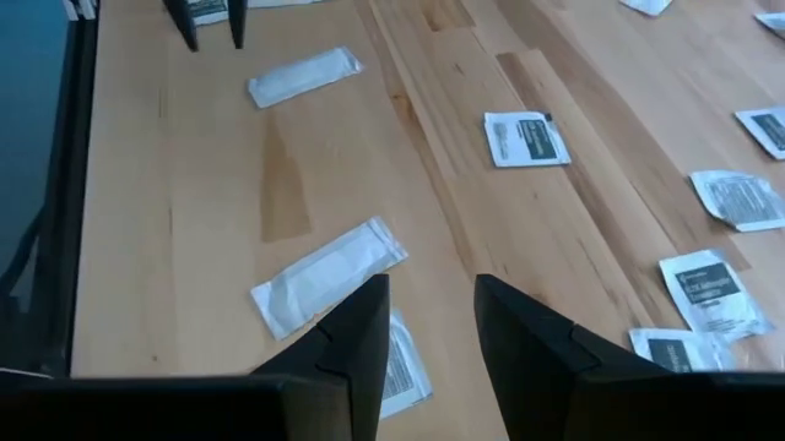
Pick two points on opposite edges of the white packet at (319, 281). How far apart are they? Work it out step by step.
True span ≈ 8.7 cm
Edge pixels: (263, 316), (393, 237)
Span in the image = √((393 - 263)² + (316 - 237)²) = 152 px
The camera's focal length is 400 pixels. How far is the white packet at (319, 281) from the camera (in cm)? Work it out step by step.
Distance from the camera = focal length × true span / span in the image = 400 × 8.7 / 152 = 22.9 cm
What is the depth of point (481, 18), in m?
0.362
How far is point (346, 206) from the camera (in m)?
0.256
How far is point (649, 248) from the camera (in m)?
0.257
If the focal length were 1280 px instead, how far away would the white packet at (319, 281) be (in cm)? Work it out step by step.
Distance from the camera = focal length × true span / span in the image = 1280 × 8.7 / 152 = 73.3 cm
